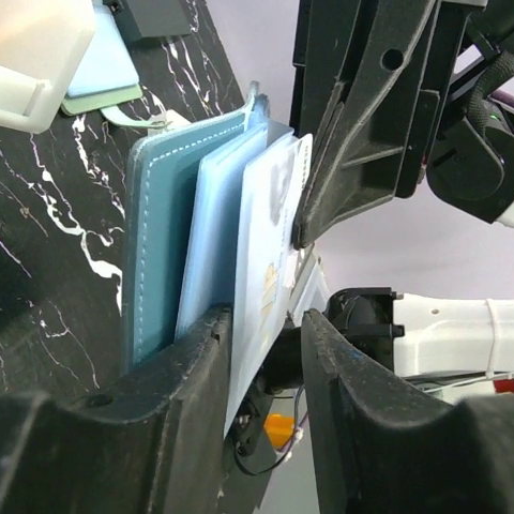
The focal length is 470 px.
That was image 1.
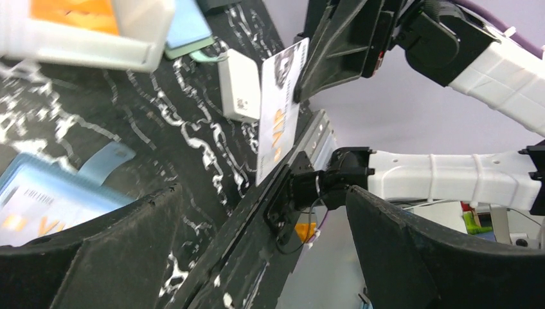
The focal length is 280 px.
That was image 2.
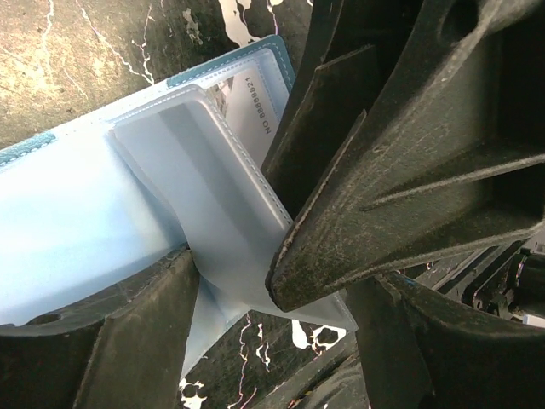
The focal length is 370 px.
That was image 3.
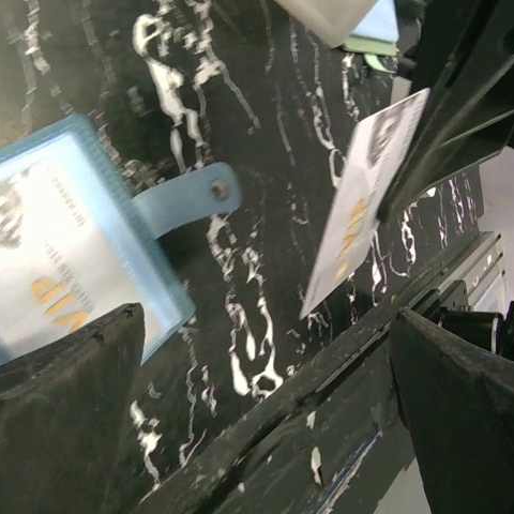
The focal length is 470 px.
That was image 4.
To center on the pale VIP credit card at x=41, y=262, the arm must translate left.
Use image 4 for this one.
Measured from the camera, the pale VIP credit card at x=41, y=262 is 17.0 centimeters away.
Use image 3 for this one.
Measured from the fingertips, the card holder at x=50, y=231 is 7.7 centimeters away.
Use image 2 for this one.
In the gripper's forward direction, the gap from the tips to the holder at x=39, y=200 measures 2.2 centimeters.
